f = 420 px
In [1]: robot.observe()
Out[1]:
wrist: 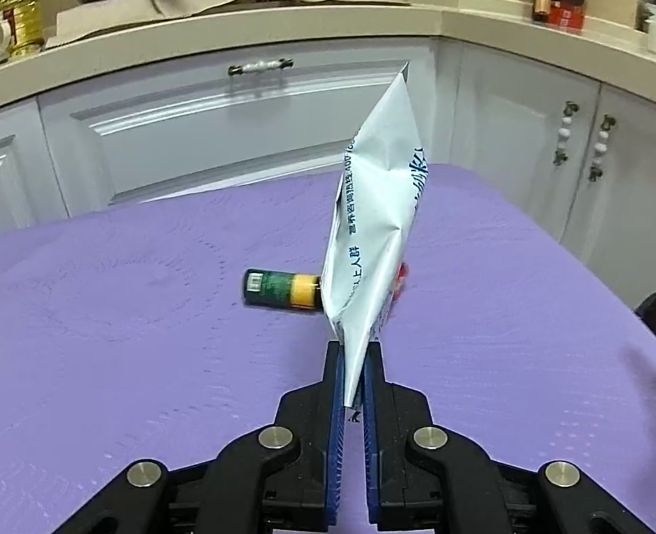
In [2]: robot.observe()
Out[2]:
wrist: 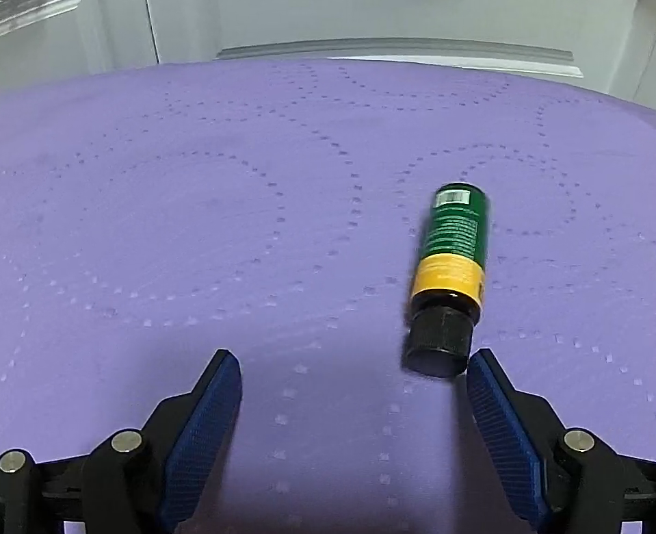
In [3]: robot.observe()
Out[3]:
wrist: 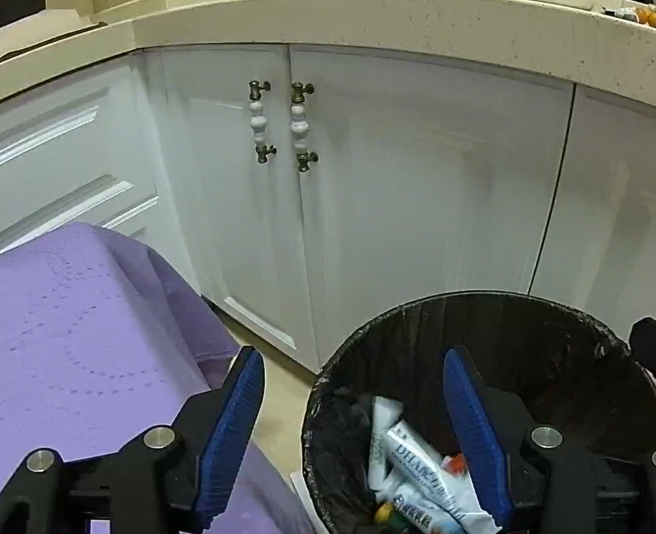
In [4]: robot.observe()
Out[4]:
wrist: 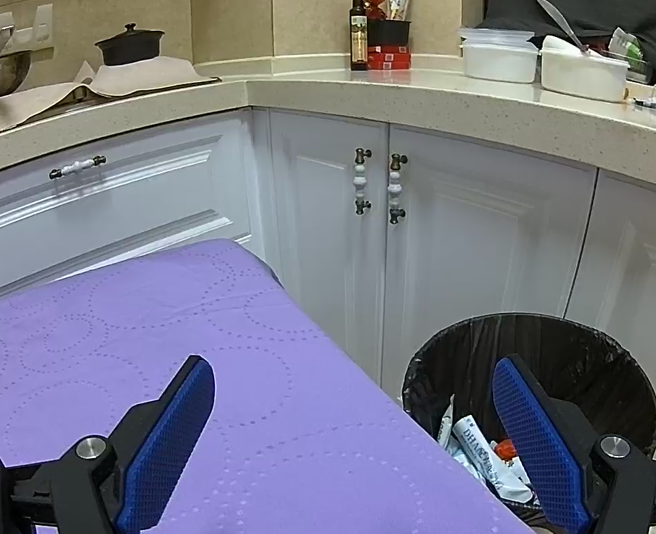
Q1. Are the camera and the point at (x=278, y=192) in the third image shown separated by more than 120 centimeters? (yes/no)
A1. No

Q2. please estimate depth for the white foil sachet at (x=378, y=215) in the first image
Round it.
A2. 14 centimeters

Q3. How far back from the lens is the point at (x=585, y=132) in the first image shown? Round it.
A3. 58 centimeters

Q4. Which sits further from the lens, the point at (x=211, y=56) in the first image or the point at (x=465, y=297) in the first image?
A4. The point at (x=211, y=56) in the first image

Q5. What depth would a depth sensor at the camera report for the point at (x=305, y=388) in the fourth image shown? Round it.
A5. 30 centimeters

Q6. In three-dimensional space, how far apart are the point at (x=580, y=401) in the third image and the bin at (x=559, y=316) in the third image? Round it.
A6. 9 centimeters

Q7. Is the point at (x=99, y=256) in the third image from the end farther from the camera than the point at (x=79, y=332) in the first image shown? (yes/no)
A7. No

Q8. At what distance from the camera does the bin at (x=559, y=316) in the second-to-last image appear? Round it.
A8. 33 centimeters

